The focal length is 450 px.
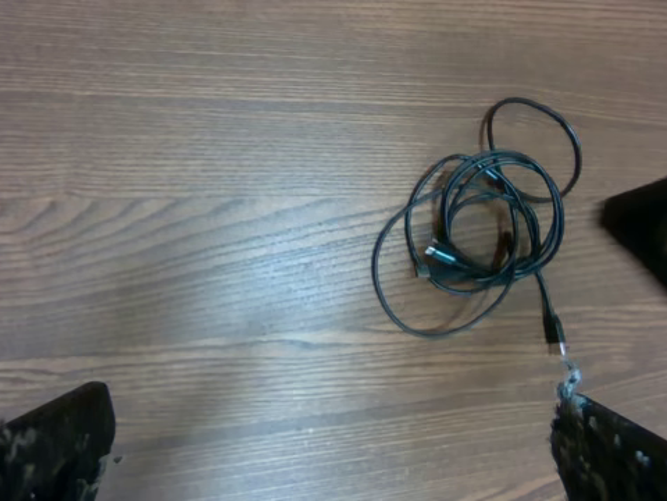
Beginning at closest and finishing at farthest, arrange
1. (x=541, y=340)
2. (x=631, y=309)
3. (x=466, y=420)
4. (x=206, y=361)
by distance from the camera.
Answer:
(x=206, y=361) < (x=466, y=420) < (x=541, y=340) < (x=631, y=309)

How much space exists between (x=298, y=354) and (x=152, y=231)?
0.527ft

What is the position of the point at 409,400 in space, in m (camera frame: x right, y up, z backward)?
(0.070, -0.138, -0.415)

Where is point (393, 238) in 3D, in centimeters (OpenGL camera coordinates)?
(5.8, 1.1, -43.1)

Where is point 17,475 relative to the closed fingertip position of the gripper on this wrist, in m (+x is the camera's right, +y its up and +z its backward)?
(-0.048, 0.000, 0.027)

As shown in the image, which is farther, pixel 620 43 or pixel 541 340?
pixel 620 43

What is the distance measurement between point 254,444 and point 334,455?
0.070 meters

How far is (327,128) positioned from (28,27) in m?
0.261

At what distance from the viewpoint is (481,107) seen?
477 millimetres

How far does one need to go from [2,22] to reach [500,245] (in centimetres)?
48.6

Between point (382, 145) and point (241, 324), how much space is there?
0.708 feet

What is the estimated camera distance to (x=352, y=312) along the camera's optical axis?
16.20 inches

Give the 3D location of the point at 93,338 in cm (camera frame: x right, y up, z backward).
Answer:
(-18.8, -6.9, -35.4)

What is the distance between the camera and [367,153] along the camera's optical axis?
0.436 metres

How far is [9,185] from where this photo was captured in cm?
35.4

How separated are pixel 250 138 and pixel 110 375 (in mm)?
229

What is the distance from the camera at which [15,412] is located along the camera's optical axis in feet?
1.099

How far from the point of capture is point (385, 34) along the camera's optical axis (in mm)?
459

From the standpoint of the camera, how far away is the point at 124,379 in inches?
14.03

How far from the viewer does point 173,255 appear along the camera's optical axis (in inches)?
14.88

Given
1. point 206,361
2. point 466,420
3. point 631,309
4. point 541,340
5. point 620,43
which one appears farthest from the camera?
point 620,43

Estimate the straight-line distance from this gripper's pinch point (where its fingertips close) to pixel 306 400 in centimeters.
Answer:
31.1

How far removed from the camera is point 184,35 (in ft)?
1.330

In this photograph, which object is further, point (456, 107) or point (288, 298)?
point (456, 107)

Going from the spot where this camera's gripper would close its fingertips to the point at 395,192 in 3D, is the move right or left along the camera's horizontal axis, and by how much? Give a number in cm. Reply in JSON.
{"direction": "right", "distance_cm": 6.0}

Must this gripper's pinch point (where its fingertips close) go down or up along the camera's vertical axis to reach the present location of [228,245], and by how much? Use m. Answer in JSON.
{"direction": "up", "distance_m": 0.038}
